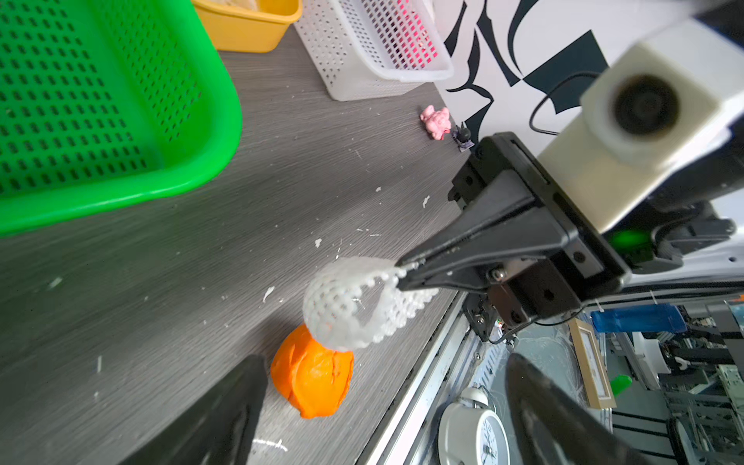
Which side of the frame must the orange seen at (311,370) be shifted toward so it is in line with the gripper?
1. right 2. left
1

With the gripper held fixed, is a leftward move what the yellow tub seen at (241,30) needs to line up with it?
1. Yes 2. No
2

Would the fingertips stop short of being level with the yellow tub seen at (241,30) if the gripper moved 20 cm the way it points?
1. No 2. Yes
2

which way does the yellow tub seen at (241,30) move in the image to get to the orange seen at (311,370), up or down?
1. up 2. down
2

